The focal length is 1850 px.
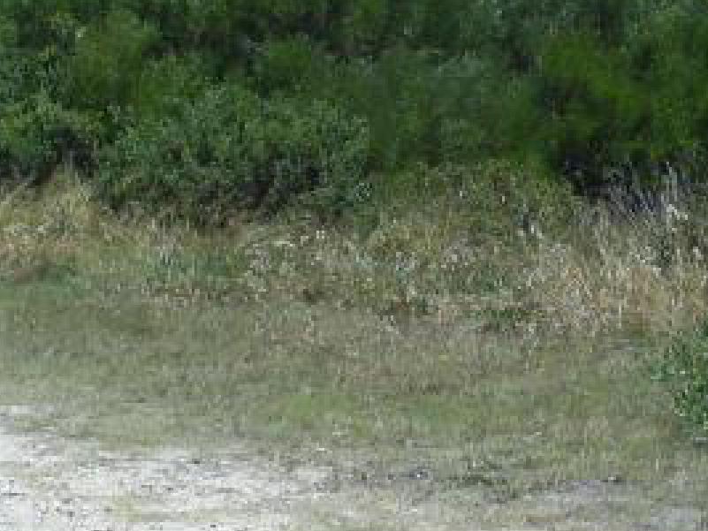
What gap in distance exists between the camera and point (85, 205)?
1843 cm

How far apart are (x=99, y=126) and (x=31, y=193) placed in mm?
1121

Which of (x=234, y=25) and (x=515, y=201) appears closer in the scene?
(x=515, y=201)

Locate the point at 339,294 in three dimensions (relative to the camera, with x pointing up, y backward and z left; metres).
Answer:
(-0.23, -14.62, 0.11)

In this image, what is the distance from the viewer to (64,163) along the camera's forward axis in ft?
66.7

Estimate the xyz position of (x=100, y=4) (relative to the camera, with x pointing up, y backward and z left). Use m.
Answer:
(3.34, -23.85, 3.24)

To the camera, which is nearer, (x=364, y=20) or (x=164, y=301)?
(x=164, y=301)

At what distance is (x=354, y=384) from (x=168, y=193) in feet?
23.4

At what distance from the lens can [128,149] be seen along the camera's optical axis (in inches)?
741

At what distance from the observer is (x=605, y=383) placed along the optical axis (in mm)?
11052

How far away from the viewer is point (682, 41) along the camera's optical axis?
17.4 meters

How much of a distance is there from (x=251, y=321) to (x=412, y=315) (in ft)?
3.90

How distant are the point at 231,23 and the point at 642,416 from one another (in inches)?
503

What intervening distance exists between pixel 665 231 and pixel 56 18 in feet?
36.7

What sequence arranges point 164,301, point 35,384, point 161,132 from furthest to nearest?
point 161,132 > point 164,301 > point 35,384

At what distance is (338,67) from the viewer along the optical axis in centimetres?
2050

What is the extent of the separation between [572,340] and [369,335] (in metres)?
1.54

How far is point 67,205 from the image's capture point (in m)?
18.4

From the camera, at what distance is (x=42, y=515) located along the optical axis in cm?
843

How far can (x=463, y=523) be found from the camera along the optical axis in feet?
26.6

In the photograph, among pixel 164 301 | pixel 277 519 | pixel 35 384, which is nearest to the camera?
pixel 277 519

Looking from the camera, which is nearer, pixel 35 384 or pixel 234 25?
pixel 35 384

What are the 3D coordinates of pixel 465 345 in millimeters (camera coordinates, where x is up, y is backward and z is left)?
(-540, -12580, -757)
